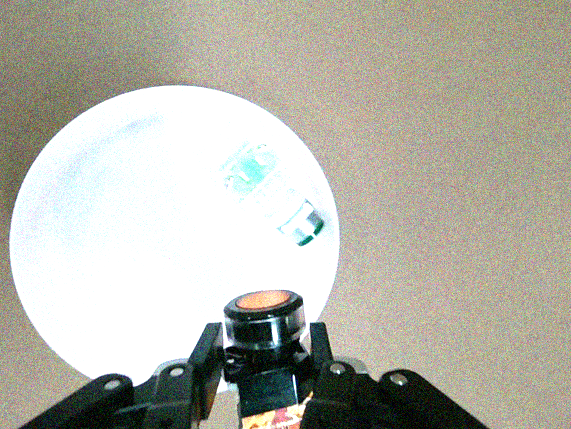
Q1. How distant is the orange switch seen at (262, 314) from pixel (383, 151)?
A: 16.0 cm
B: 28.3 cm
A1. A

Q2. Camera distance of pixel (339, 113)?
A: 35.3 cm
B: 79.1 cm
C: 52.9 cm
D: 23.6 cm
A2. D

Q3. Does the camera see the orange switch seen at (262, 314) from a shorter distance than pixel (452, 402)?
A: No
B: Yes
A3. A

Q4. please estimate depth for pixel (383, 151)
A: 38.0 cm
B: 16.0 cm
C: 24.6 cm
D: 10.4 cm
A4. C

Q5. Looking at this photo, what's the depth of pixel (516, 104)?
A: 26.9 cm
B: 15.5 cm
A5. A

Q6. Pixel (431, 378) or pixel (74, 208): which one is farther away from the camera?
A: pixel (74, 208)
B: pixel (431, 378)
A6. B

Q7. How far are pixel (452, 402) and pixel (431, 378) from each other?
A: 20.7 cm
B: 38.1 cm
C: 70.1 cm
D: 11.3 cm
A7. A

